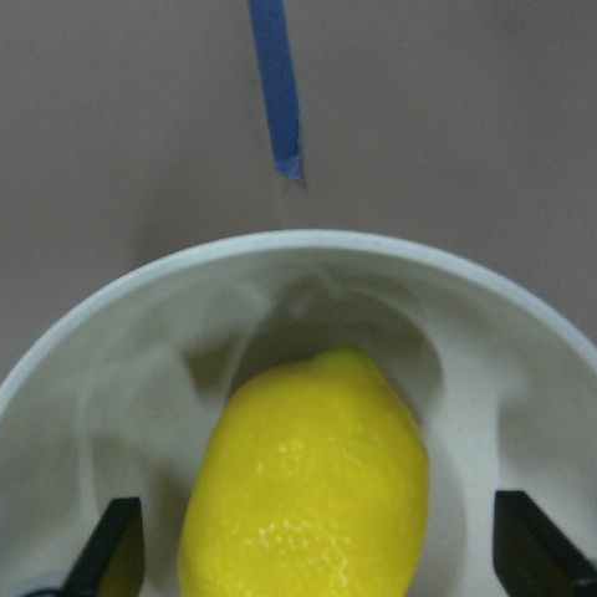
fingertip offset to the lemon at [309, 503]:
0 centimetres left; 2 centimetres up; 3 centimetres back
